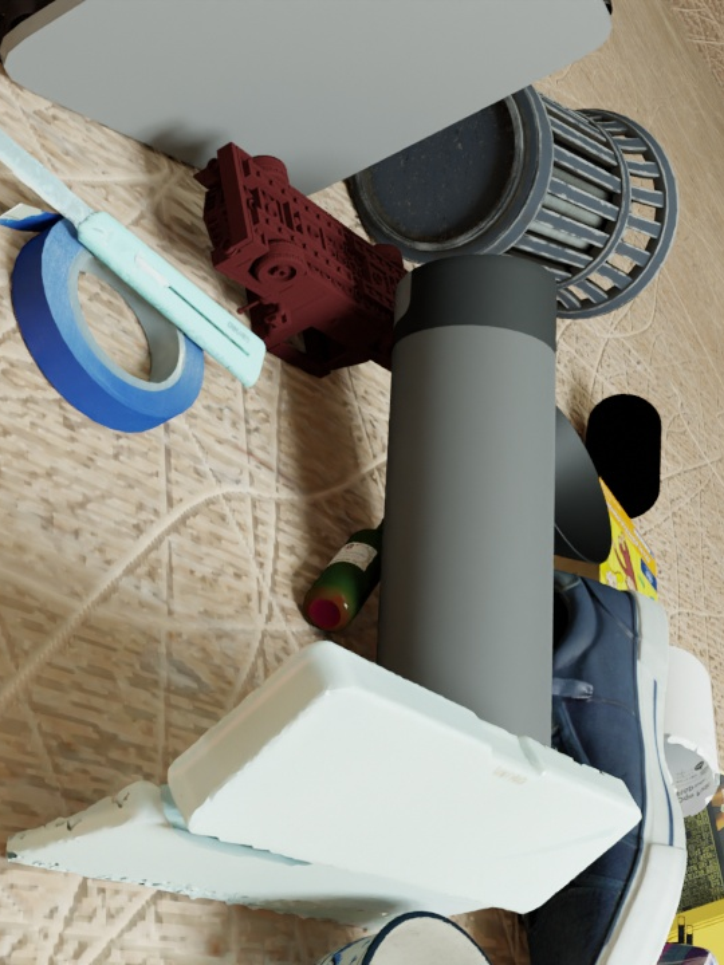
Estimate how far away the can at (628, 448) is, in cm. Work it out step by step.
Opposite edges: (629, 394), (629, 516)
True size across the line of sight ≈ 10.0 cm
Apparent size = 516 − 394 = 122 px
Focal length ≈ 1230 px
Depth = focal length × true size / apparent size = 1230 × 10.0 / 122 = 100.8 cm
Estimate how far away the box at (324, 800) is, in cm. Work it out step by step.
Opposite edges: (10, 856), (638, 808)
True size across the line of sight ≈ 21.7 cm
Apparent size = √((638 − 10)² + (856 − 808)²) = 630 px
Depth = focal length × true size / apparent size = 1230 × 21.7 / 630 = 42.4 cm
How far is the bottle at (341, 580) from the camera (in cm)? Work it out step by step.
Opposite edges: (381, 526), (307, 622)
True size across the line of sight ≈ 6.0 cm
Apparent size = √((381 − 307)² + (622 − 526)²) = 121 px
Depth = focal length × true size / apparent size = 1230 × 6.0 / 121 = 61.0 cm
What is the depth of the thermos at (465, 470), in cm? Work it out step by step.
Opposite edges: (475, 255), (465, 708)
True size across the line of sight ≈ 21.9 cm
Apparent size = √((475 − 465)² + (708 − 255)²) = 453 px
Depth = focal length × true size / apparent size = 1230 × 21.9 / 453 = 59.5 cm
